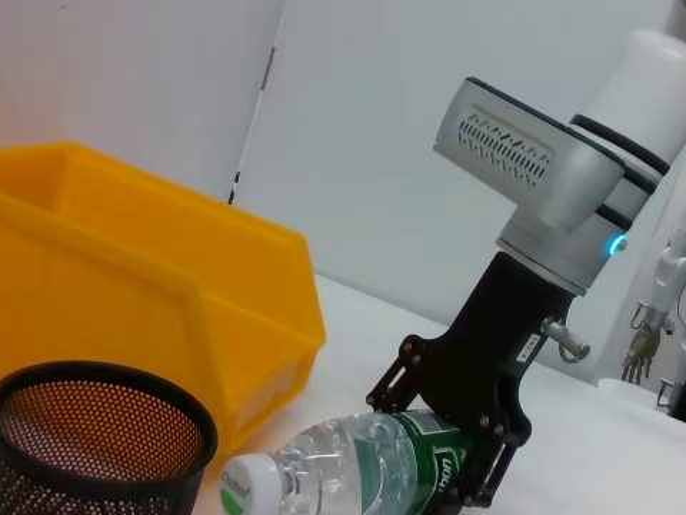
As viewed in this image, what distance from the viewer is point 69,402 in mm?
356

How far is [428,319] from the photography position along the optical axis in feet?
2.79

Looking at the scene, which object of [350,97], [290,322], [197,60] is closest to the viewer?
[290,322]

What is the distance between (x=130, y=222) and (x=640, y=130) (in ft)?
1.08

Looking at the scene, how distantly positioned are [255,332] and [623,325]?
2072mm

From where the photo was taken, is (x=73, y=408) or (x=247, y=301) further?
(x=247, y=301)

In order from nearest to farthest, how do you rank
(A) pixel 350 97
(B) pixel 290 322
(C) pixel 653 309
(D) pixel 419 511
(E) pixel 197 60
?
(D) pixel 419 511 < (B) pixel 290 322 < (E) pixel 197 60 < (A) pixel 350 97 < (C) pixel 653 309

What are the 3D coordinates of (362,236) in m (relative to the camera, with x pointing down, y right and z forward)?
(-0.021, 0.019, 0.875)

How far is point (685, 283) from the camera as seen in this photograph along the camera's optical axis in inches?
89.45

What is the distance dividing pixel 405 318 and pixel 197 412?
500 millimetres

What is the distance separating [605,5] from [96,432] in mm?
602

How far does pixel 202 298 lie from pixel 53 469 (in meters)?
0.16

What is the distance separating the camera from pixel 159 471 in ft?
1.18

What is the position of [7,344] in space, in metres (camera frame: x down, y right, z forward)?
(0.047, -0.184, 0.488)

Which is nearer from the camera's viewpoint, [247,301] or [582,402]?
[247,301]

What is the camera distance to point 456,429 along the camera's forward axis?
0.48 meters

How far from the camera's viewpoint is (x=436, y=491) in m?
0.46

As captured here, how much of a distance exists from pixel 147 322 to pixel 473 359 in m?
0.17

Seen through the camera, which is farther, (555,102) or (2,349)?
(555,102)

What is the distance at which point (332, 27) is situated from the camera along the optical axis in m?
0.83

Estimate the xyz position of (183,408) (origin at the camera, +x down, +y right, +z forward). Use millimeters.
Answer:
(61, -64, 355)

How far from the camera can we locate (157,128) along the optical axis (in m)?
0.71

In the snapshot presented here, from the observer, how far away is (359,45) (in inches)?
32.72
